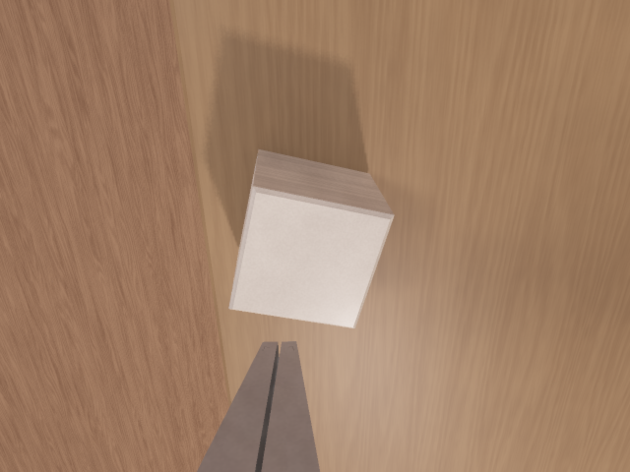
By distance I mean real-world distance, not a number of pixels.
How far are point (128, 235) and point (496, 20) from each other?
3.657 feet

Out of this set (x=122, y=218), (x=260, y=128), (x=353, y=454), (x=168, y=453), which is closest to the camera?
(x=260, y=128)

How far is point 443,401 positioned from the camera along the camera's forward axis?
0.273m

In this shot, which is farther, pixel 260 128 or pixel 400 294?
pixel 400 294

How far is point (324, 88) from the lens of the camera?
18.7 cm

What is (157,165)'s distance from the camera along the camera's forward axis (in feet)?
3.517

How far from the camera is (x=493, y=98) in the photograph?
0.195 meters

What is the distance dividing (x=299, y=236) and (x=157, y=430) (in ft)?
4.991

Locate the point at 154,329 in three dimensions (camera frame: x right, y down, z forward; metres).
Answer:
(-0.461, 0.269, 1.277)

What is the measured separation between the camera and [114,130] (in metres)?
1.029

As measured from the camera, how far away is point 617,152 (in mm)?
210

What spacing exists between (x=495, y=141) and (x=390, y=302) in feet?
0.314

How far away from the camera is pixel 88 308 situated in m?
1.230

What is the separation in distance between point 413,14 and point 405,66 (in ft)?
0.064

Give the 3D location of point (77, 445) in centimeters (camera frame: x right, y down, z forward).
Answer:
(-77.4, 68.4, 145.2)

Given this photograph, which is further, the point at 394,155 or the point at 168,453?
the point at 168,453

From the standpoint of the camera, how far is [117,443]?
1462 millimetres
